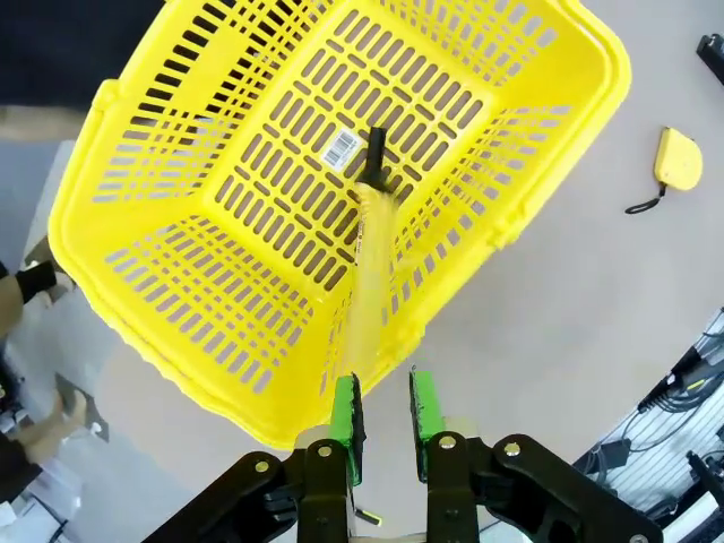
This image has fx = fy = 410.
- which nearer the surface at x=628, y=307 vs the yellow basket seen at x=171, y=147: the yellow basket seen at x=171, y=147
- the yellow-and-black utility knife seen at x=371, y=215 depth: 33.1cm
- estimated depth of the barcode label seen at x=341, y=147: 38.5cm
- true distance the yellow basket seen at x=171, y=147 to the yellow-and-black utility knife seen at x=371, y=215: 18.0cm
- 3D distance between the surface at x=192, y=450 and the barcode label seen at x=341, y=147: 47.8cm
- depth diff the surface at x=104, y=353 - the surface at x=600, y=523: 155.7cm
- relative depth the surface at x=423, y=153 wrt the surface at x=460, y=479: 29.4cm
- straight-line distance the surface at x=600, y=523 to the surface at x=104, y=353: 201.6cm
